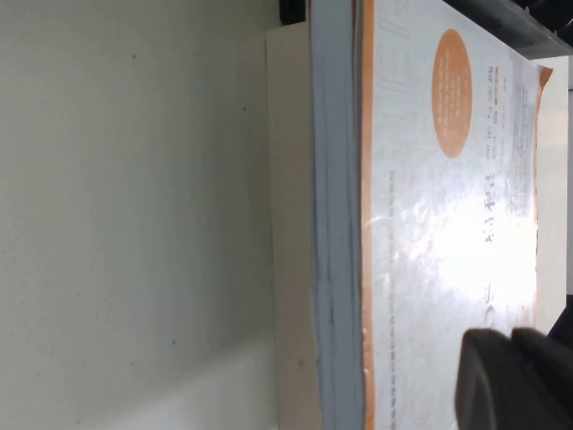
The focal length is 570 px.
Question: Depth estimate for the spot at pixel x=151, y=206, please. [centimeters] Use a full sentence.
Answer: The spot at pixel x=151, y=206 appears at a camera distance of 23.0 cm.

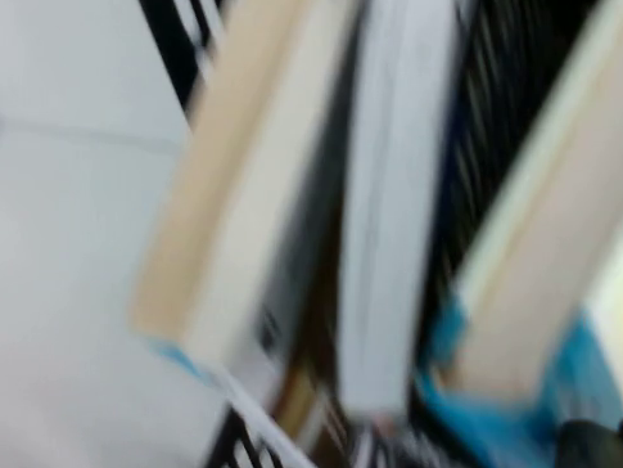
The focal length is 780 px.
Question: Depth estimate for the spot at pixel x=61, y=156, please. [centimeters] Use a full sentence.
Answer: The spot at pixel x=61, y=156 appears at a camera distance of 58.1 cm.

